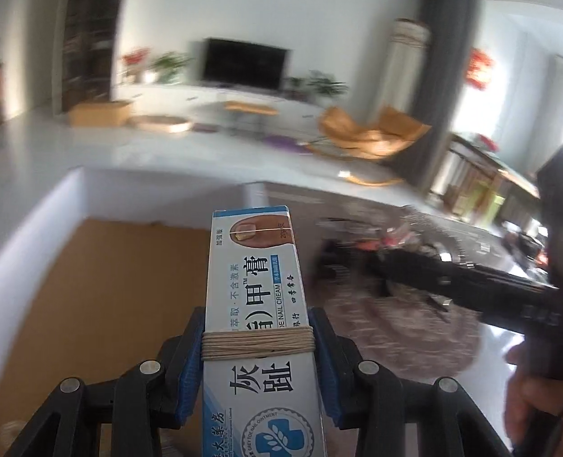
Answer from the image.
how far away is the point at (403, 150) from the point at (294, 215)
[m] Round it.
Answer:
2.7 meters
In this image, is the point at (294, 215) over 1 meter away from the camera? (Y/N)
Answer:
N
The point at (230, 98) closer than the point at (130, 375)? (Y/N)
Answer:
N
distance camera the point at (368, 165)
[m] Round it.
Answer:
2.7 meters
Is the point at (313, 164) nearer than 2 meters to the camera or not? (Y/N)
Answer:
N
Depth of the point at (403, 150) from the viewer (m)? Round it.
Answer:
2.7 meters
